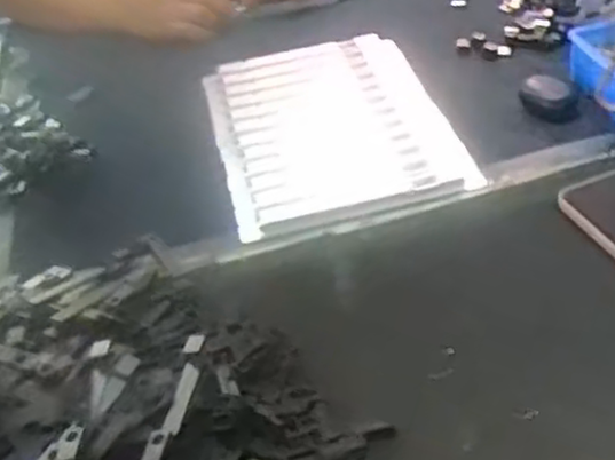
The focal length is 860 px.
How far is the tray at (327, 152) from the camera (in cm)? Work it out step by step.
Edges: (237, 230), (482, 173)
Actual span ≈ 25.6 cm
Span in pixels = sqrt((482 - 237)^2 + (230 - 173)^2) = 252 px
Depth = focal length * actual span / span in pixels = 860 * 25.6 / 252 = 87.4 cm
